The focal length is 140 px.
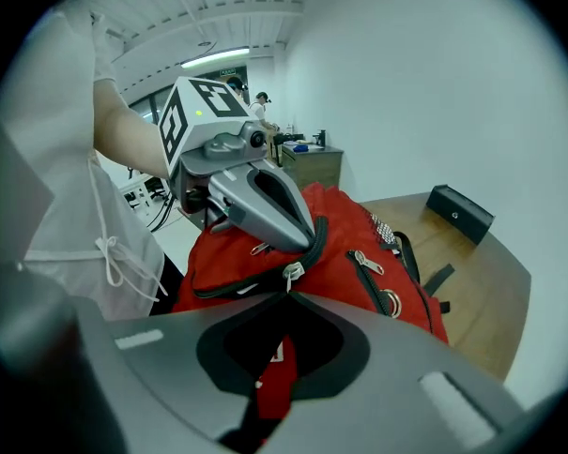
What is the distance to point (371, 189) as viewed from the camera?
95.1 cm

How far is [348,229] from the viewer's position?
178mm

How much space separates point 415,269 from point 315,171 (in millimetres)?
1226

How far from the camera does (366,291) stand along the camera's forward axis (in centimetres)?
11.5

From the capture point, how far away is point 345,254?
0.14 metres

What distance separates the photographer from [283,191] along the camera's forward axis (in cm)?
14.9

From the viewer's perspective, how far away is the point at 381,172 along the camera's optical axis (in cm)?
80.6

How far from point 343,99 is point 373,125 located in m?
0.45

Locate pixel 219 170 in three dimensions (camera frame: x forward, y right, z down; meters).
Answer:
(0.109, -0.055, -0.047)

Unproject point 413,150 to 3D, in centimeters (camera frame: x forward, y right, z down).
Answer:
(52.1, 67.1, -39.9)

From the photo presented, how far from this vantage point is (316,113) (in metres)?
1.42

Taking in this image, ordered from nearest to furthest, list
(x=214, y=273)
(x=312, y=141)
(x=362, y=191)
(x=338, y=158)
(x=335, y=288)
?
(x=335, y=288) < (x=214, y=273) < (x=362, y=191) < (x=338, y=158) < (x=312, y=141)

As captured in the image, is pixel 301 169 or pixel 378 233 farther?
pixel 301 169

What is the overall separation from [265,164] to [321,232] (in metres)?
0.10

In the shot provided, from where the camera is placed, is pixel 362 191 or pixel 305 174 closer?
pixel 362 191

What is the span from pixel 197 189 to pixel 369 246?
0.21 meters

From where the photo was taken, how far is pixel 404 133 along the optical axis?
0.54m

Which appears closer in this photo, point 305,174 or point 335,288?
point 335,288

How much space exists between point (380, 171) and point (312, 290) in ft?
3.40

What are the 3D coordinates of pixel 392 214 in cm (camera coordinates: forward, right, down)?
(37.5, 33.9, -3.9)

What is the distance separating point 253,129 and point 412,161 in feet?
2.84

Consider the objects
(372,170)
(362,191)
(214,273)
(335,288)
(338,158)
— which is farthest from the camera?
(338,158)

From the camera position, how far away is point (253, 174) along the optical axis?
13.3 cm
